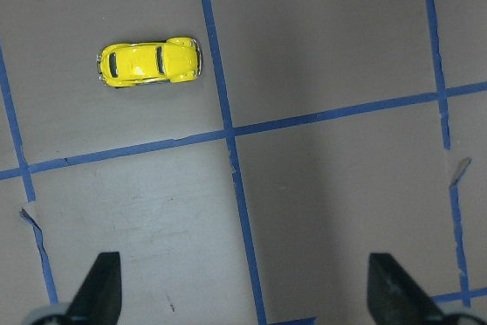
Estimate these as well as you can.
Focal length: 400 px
Cam view up-or-down from the gripper's centerline for the car: up
approach-axis distance from the jaw tips to the car: 27.1 centimetres
the car sideways correction: left: 7.7 centimetres
